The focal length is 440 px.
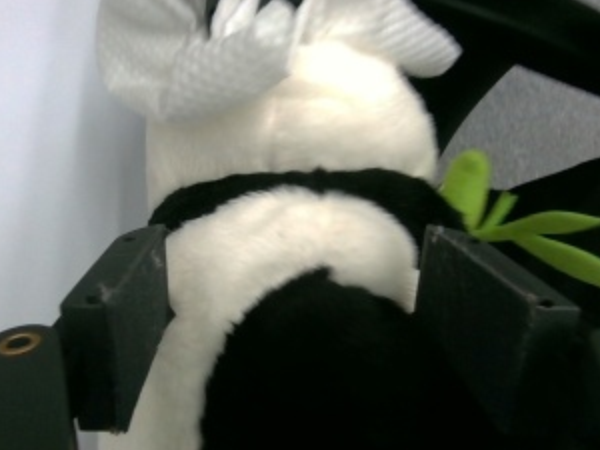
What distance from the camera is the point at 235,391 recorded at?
0.379 feet

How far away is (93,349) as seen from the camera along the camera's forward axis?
67mm

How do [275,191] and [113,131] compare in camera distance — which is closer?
[275,191]

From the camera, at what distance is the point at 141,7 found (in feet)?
0.462

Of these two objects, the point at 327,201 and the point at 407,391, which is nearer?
the point at 407,391

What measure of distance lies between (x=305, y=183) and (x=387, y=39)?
0.064 metres

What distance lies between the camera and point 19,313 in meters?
0.201

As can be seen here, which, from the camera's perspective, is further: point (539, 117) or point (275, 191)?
point (539, 117)

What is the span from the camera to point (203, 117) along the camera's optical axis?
0.146 meters

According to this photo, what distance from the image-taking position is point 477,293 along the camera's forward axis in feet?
0.265

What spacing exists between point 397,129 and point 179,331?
0.335 ft

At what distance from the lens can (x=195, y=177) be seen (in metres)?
0.155

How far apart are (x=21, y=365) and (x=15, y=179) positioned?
215 millimetres

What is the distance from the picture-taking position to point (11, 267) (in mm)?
209

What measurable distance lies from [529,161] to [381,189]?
1.279 m

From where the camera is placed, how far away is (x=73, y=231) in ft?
0.739

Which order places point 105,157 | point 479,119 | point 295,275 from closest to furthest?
point 295,275, point 105,157, point 479,119

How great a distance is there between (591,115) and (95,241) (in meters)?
1.579

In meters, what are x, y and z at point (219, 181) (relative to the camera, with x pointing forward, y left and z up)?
(0.148, 0.028, 0.015)

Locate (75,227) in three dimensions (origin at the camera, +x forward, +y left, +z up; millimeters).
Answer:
(226, 123, -1)

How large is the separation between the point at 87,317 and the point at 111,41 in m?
0.118

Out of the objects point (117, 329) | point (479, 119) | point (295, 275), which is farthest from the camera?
point (479, 119)

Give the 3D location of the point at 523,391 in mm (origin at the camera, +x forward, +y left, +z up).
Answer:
(71, -34, -26)
